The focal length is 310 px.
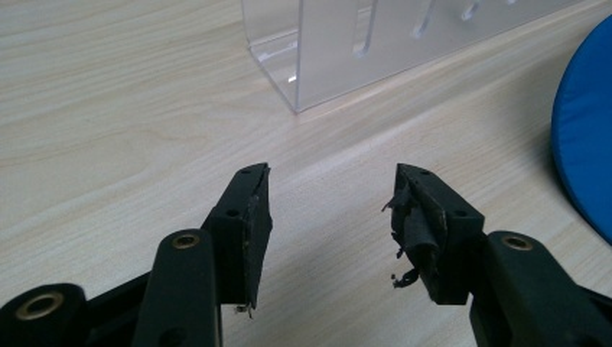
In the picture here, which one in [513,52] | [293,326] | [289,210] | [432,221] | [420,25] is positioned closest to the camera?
[432,221]

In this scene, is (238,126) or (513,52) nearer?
(238,126)

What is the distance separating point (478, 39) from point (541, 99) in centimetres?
5.7

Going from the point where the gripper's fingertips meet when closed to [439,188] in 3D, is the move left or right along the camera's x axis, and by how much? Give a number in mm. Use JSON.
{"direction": "right", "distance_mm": 27}

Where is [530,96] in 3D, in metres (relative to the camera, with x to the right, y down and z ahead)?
(0.140, -0.049, 0.195)

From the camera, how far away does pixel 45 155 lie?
156mm

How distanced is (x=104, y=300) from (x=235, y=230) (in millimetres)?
29

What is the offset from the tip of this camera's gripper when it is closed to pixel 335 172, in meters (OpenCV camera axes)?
(0.005, -0.008, 0.045)

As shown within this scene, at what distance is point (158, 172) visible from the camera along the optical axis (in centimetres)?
15.4

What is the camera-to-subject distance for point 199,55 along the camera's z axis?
0.653 ft

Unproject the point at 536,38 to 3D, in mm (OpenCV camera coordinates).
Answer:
(167, -98, 225)

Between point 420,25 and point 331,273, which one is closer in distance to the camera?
point 331,273

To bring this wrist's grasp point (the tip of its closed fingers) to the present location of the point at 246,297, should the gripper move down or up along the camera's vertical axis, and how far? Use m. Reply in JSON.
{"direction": "down", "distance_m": 0.022}

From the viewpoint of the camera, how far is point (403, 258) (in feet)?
0.448

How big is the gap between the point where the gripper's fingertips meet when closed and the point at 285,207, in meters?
0.040

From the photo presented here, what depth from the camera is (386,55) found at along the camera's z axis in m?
0.174

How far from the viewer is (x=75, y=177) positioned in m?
0.150

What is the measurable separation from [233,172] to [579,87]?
0.594 feet

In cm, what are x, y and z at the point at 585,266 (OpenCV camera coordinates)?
(12.4, 4.1, 13.9)

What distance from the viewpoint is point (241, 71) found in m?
0.194

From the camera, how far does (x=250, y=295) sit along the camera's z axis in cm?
7.6

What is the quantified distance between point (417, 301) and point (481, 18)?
0.569ft

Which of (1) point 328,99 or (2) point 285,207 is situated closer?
(2) point 285,207

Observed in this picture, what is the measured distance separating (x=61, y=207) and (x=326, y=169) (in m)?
0.125

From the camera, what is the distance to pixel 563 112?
15.9 cm

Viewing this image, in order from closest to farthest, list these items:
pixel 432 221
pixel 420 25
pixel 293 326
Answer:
pixel 432 221 → pixel 293 326 → pixel 420 25

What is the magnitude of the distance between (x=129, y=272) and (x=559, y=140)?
0.212 m
